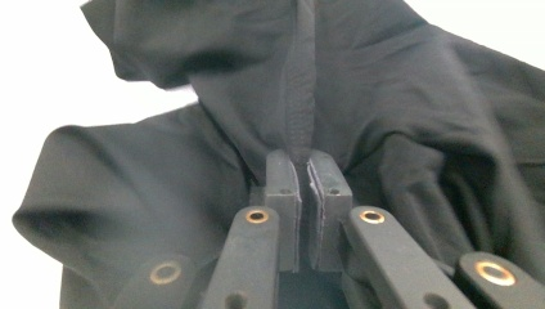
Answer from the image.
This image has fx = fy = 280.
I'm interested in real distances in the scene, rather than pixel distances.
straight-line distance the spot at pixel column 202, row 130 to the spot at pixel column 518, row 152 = 176 mm
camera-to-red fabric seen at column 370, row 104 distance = not in view
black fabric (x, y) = column 417, row 97
